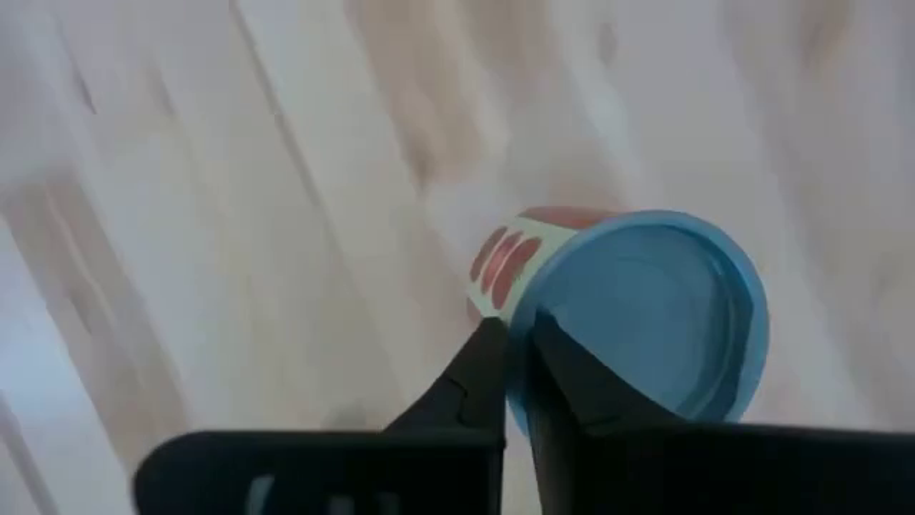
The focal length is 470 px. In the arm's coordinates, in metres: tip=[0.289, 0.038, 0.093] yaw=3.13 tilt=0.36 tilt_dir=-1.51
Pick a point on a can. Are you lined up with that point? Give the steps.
Can: at (644, 279)
Going straight down, the gripper lands at: (495, 303)
Offset right in the image ≈ 0.035 m
Offset up in the image ≈ 0.013 m
Image right, in the arm's axes = (cos(yaw), sin(yaw)) = (cos(3.13), sin(3.13)) = (-1.000, 0.012)
Image up, in the arm's axes = (-sin(yaw), cos(yaw)) = (-0.012, -1.000)
Move = offset right × image right + offset up × image up = 0.035 × (-1.000, 0.012) + 0.013 × (-0.012, -1.000) = (-0.035, -0.013) m
Target = tip + move = (0.289, 0.038) + (-0.035, -0.013) = (0.254, 0.025) m
Length of the move = √((-0.035)² + (-0.013)²) = 0.037 m
Lined up (within 0.02 m)? 0.037 ≥ 0.02, so no
